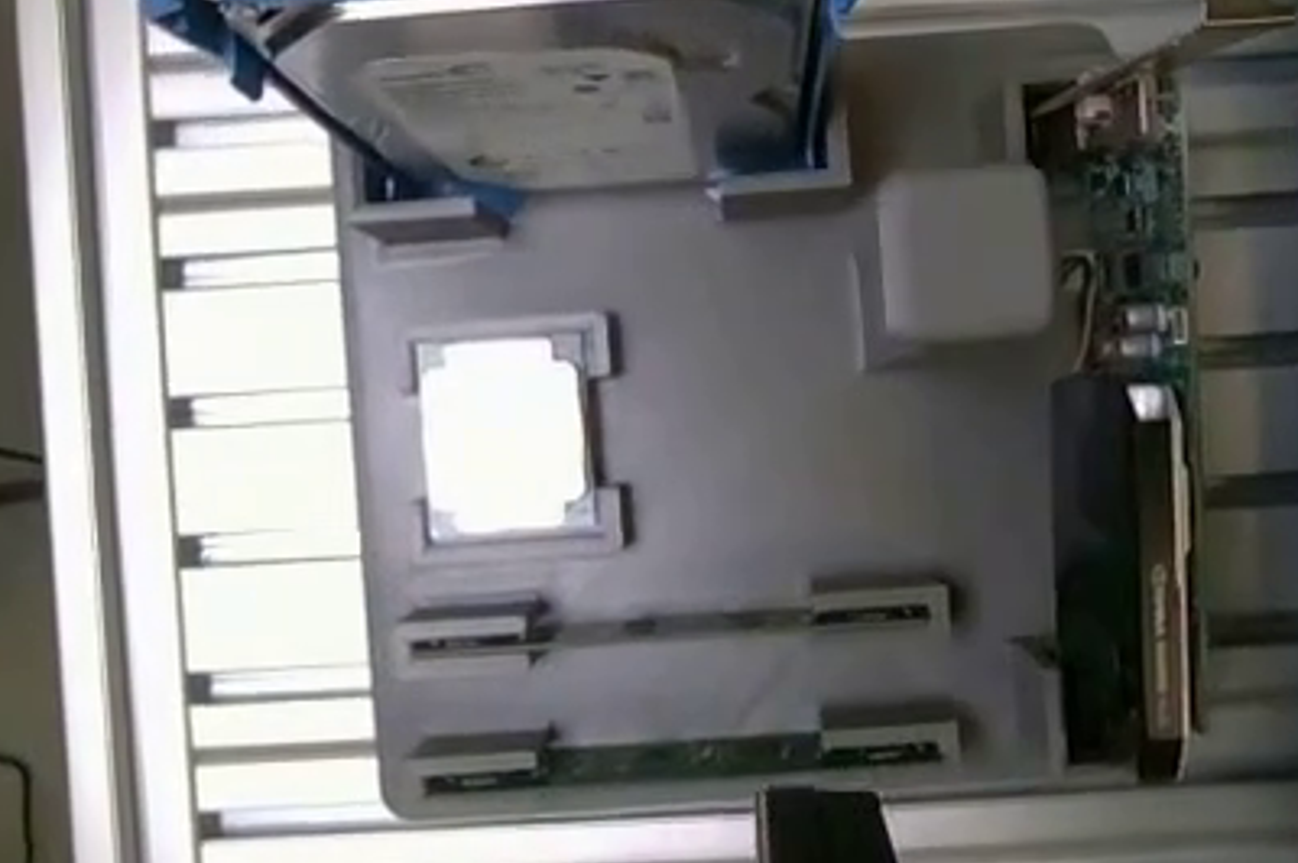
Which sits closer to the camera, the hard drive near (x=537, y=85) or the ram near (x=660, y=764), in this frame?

hard drive

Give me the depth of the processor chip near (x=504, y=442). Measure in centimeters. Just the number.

34.2

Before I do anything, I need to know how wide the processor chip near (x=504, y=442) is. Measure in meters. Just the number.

0.044

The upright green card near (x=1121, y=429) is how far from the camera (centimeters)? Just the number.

28.4

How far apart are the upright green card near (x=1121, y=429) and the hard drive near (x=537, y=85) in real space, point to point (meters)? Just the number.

0.146

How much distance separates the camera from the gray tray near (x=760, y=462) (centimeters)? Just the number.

35.3

